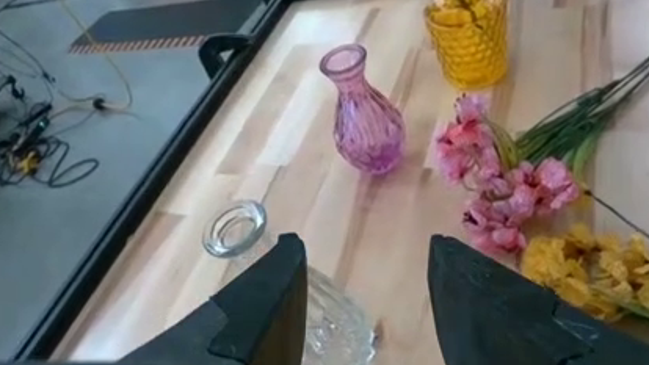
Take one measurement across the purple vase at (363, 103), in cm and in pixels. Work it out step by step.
Actual size ≈ 11.3 cm
Endpoints: (352, 44), (378, 175)
Apparent size = √((378 − 352)² + (175 − 44)²) = 134 px
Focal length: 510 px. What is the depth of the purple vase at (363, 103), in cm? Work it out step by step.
Distance = focal length × actual size ÷ apparent size = 510 × 11.3 ÷ 134 = 43.0 cm
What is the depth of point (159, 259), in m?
0.465
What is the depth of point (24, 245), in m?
2.019
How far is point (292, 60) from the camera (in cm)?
63.1
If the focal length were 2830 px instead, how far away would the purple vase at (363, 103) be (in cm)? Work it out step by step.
Distance = focal length × actual size ÷ apparent size = 2830 × 11.3 ÷ 134 = 238.6 cm
